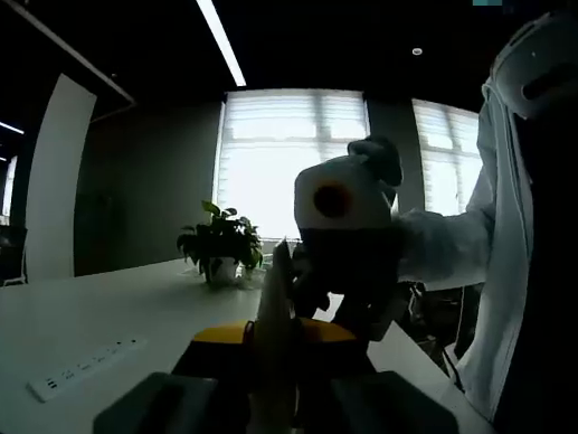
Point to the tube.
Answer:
[273, 330]

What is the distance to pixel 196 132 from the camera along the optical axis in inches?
100.59

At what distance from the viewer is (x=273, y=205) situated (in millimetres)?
2564

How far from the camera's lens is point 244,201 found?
2.58 metres

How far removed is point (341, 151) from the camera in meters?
2.57

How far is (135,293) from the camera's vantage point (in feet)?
2.18

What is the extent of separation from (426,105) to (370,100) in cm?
85.4

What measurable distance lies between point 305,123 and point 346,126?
1.586 feet

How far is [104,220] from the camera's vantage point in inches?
96.72

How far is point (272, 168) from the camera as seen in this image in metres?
2.60

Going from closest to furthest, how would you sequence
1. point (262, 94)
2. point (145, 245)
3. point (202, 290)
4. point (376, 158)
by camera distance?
1. point (376, 158)
2. point (202, 290)
3. point (145, 245)
4. point (262, 94)

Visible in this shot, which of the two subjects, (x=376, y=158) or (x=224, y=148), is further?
(x=224, y=148)

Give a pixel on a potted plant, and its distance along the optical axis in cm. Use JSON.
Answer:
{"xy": [219, 245], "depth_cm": 93.8}

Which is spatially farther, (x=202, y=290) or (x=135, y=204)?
(x=135, y=204)

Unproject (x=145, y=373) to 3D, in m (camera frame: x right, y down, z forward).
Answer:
(-0.229, 0.259, 0.268)

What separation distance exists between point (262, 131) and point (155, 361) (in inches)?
104.65

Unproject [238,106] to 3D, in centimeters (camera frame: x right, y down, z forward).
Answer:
(-62.4, -139.0, 269.2)

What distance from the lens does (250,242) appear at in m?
1.03

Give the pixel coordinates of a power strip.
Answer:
(83,366)

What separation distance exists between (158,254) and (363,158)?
2796 millimetres
